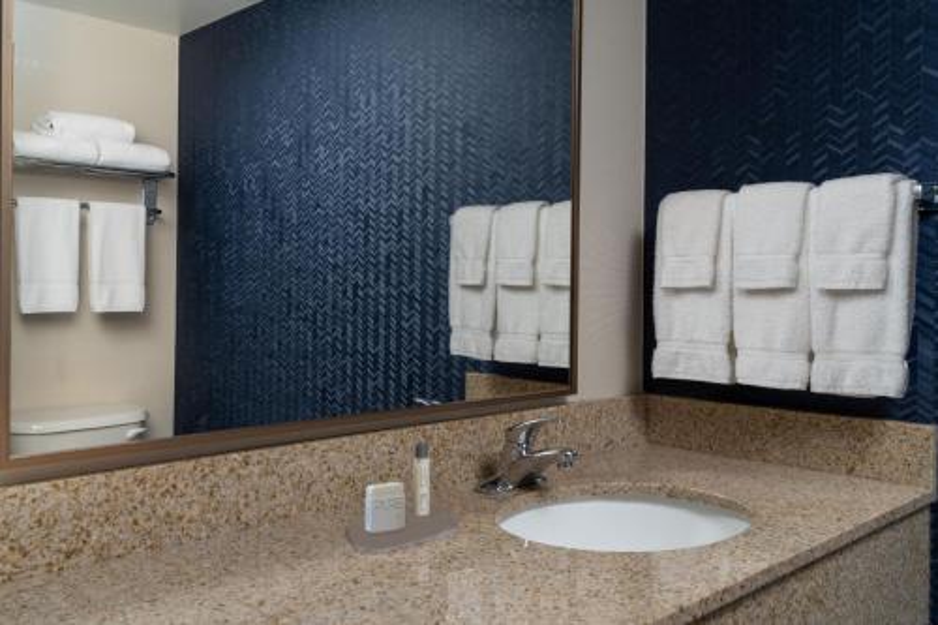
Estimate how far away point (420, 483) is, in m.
1.234
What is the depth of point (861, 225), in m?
1.466
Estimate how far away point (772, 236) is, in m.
1.590
